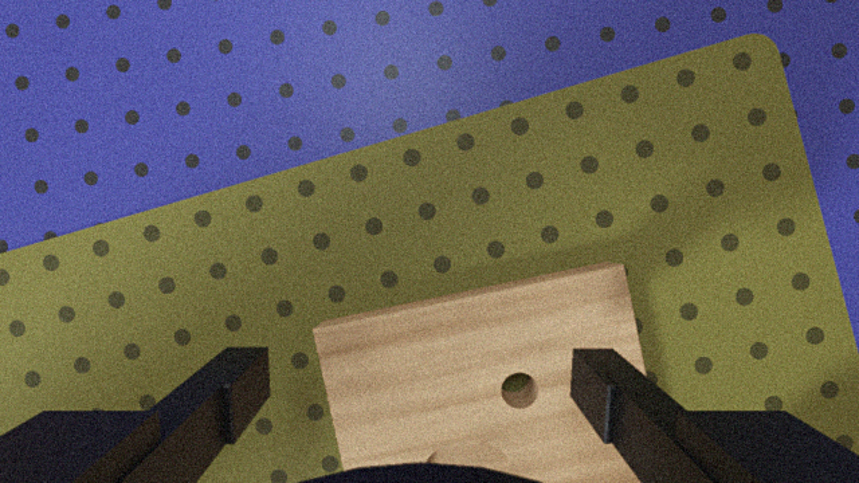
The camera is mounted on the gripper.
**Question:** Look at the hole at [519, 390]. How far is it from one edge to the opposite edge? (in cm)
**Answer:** 1.3 cm

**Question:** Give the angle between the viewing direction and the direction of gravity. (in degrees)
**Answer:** 2°

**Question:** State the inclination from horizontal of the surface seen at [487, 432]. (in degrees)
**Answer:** 0°

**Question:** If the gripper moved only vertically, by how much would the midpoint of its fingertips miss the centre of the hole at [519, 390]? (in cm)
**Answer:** 3.6 cm

